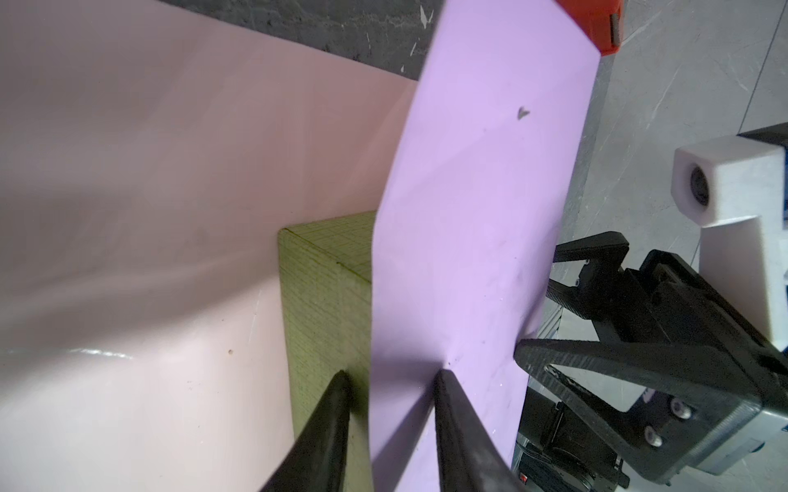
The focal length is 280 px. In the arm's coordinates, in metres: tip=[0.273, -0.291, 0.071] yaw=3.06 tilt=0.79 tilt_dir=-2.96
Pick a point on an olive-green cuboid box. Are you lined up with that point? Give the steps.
Olive-green cuboid box: pixel (326, 248)
Going straight down, the gripper lands at: (390, 392)
Offset right in the image ≈ -0.006 m
Offset up in the image ≈ 0.044 m
Image right, in the arm's axes = (cos(yaw), sin(yaw)) = (cos(3.06), sin(3.06)) = (-0.997, 0.082)
Image up, in the arm's axes = (-sin(yaw), cos(yaw)) = (-0.082, -0.997)
Move = offset right * image right + offset up * image up = -0.006 * (-0.997, 0.082) + 0.044 * (-0.082, -0.997) = (0.002, -0.044) m
Target = tip + move = (0.273, -0.291) + (0.002, -0.044) = (0.275, -0.335) m
Length of the move = sqrt(0.002^2 + (-0.044)^2) = 0.044 m
Lined up (within 0.02 m)? 0.044 >= 0.02, so no
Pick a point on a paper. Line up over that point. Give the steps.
Paper: pixel (469, 216)
Going straight down, the gripper lands at: (390, 392)
Offset right in the image ≈ 0.014 m
Offset up in the image ≈ 0.057 m
Image right, in the arm's axes = (cos(yaw), sin(yaw)) = (cos(3.06), sin(3.06)) = (-0.997, 0.082)
Image up, in the arm's axes = (-sin(yaw), cos(yaw)) = (-0.082, -0.997)
Move = offset right * image right + offset up * image up = 0.014 * (-0.997, 0.082) + 0.057 * (-0.082, -0.997) = (-0.019, -0.056) m
Target = tip + move = (0.273, -0.291) + (-0.019, -0.056) = (0.254, -0.347) m
Length of the move = sqrt((-0.019)^2 + (-0.056)^2) = 0.059 m
Lined up already (within 0.02 m)? 0.059 >= 0.02, so no
